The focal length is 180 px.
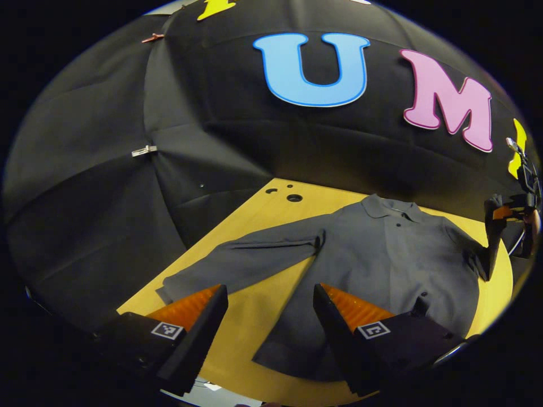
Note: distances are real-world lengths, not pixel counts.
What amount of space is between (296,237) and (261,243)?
3.33 inches

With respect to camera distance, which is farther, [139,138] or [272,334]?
[139,138]

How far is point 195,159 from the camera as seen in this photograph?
670 millimetres

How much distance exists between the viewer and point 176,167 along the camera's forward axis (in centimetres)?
65.5

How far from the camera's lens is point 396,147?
1.356 ft

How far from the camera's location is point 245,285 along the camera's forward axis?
0.303 meters

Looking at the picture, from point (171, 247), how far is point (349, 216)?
28.46 inches

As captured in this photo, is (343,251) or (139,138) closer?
(343,251)

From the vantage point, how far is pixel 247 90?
47.7 centimetres

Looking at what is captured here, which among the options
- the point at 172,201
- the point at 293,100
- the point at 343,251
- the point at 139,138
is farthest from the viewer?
the point at 172,201

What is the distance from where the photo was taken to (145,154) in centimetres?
55.3

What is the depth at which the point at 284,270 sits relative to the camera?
0.338 meters

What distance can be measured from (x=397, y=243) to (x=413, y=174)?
0.275 metres

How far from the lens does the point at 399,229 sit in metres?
0.413

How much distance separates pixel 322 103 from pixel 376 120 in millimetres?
158

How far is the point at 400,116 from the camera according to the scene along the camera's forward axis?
0.339 m

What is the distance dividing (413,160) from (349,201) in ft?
0.918

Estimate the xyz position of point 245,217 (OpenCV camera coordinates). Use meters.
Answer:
(-0.076, 0.048, 0.531)

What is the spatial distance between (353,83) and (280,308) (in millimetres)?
596

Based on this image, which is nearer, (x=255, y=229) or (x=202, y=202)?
(x=255, y=229)

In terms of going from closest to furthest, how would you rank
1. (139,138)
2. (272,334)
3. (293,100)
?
(272,334)
(293,100)
(139,138)

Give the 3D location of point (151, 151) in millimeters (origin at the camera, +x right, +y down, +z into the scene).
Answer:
(-462, -232, 560)

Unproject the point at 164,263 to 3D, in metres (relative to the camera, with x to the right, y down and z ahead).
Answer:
(-0.476, 0.301, 0.661)
